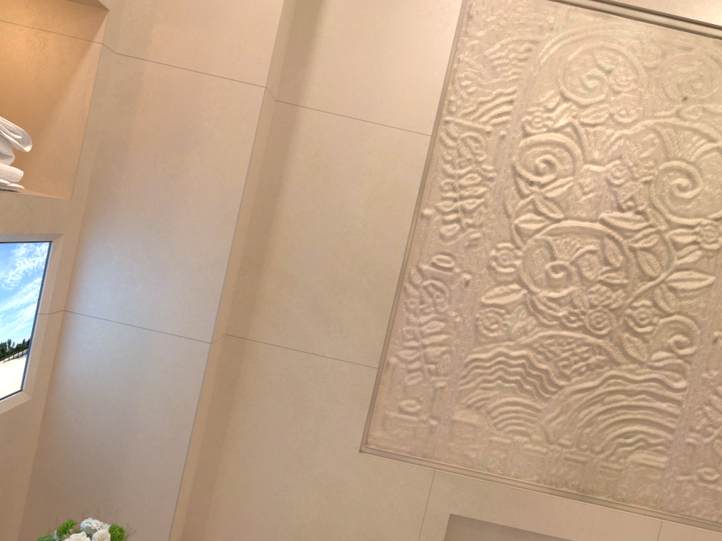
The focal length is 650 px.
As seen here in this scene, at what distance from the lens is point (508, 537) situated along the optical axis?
5.96ft

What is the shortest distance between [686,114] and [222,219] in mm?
1259

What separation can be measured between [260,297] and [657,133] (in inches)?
45.5

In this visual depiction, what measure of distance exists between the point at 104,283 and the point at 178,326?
0.21 meters

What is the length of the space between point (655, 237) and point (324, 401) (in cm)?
100

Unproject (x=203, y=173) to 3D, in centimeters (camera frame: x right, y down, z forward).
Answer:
(-38, -24, 158)

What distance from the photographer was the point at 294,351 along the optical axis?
1.75m

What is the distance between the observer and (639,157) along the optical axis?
5.71ft

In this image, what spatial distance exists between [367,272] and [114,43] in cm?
84

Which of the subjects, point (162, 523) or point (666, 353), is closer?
point (162, 523)

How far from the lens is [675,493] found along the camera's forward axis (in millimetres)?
1789

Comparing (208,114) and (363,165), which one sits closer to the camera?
(208,114)

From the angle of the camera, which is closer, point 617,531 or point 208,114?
point 208,114

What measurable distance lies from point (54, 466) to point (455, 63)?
1463 mm

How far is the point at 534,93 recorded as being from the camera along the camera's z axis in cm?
173

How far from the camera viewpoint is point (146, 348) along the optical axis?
1601 mm

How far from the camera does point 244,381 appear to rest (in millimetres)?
1757

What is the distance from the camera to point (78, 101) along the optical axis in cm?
150

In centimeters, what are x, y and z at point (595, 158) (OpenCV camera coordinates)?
(63, -30, 174)

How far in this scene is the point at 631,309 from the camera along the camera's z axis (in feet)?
5.80

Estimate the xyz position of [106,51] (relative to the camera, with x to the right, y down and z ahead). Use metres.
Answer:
(-0.59, -0.51, 1.51)
